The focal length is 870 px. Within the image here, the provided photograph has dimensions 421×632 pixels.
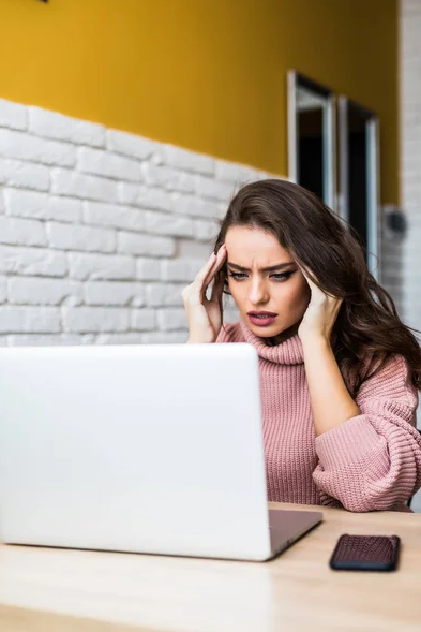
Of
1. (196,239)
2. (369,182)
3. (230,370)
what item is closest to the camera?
(230,370)

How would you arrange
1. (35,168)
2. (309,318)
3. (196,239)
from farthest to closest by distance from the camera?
(196,239)
(35,168)
(309,318)

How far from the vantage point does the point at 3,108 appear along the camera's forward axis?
2.23 metres

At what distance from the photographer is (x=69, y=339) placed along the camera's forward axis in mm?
2449

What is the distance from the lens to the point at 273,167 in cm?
358

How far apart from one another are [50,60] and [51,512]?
5.21 ft

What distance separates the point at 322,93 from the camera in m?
3.98

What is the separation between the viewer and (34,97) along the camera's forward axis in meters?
2.35

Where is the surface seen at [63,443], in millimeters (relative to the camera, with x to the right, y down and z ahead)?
(-194, 168, 1141)

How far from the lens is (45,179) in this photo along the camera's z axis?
2.38 meters

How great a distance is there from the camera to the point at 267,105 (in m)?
3.53

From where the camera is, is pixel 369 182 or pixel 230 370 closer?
pixel 230 370

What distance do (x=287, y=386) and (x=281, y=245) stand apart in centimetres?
30

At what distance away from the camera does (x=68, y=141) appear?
245cm

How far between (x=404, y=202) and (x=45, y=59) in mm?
2982

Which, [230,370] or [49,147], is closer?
[230,370]

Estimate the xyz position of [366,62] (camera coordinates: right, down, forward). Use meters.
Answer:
(0.80, -1.30, 4.45)

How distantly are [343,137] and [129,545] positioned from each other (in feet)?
11.0

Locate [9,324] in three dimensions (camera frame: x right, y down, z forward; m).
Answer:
(-0.52, 0.02, 2.25)

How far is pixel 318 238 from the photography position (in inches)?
70.6

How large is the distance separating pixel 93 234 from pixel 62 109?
0.36 meters

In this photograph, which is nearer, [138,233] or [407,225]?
[138,233]

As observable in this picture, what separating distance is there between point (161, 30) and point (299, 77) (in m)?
1.03
